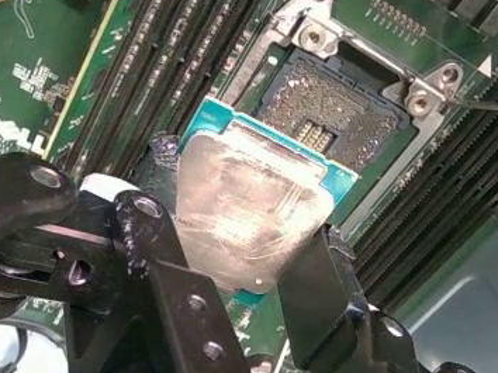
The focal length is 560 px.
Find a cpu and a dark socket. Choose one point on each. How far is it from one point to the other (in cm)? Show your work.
Cpu: at (246, 206), depth: about 14.3 cm
Dark socket: at (348, 87), depth: about 19.6 cm
Offset in the image plane: about 6.0 cm
Depth offset = 19.6 - 14.3 = 5.3 cm
Straight-line distance = sqrt(offset in the image plane^2 + depth offset^2) = sqrt(6.0^2 + 5.3^2) = 8.0 cm
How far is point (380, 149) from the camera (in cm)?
20.9
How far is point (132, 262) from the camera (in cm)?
9.8
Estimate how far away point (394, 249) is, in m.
0.236
